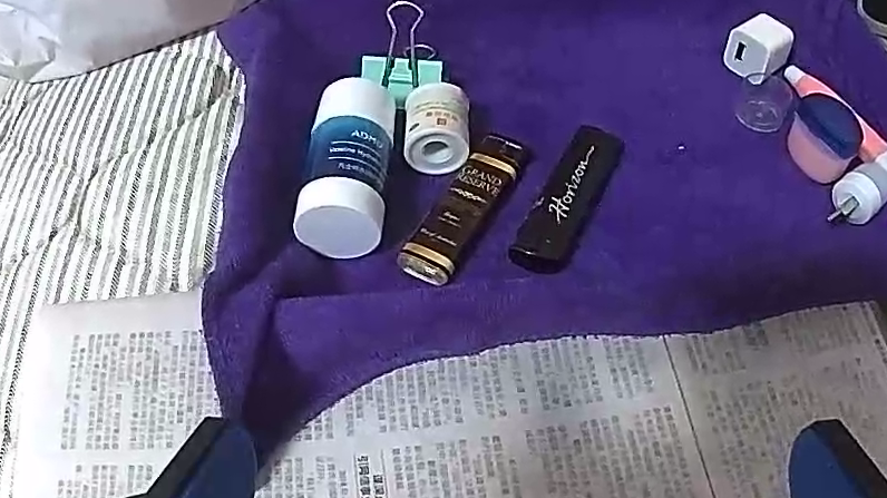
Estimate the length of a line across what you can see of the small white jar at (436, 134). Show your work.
Actual size ≈ 4.2 cm
Opposite edges: (436, 83), (436, 175)
Size in the image = 175 - 83 = 92 px
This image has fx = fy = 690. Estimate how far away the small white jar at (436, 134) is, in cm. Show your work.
Depth = focal length × actual size / size in the image = 690 × 4.2 / 92 = 31.5 cm
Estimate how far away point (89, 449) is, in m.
0.22
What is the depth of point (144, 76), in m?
0.36
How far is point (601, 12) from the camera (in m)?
0.37
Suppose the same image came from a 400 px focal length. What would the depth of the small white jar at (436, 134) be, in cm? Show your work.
Depth = focal length × actual size / size in the image = 400 × 4.2 / 92 = 18.3 cm
